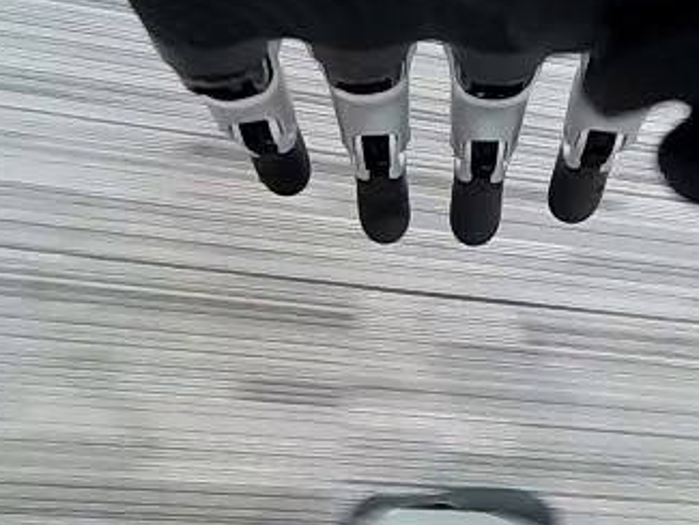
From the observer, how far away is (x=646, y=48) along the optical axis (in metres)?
0.07

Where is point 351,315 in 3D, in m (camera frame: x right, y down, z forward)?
(0.003, 0.042, 0.532)

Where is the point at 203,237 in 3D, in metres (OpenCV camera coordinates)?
(-0.112, -0.018, 0.554)

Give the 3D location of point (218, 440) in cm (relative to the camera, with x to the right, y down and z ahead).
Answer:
(-9.8, 13.6, 52.3)

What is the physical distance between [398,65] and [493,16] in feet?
0.13

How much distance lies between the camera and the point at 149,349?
53.9 cm

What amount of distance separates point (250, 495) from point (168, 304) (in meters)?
0.16

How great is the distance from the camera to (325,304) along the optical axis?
0.54m

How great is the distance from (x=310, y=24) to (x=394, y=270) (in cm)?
40.2

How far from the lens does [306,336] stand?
0.53 meters

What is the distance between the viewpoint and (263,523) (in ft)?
1.69

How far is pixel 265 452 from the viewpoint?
1.707 feet

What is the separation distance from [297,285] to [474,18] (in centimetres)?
45.6

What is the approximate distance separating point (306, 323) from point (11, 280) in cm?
21.7

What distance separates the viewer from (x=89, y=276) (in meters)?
0.55

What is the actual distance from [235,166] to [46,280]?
16.4 cm

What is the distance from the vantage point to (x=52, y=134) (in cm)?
56.9

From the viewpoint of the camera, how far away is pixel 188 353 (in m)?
0.54
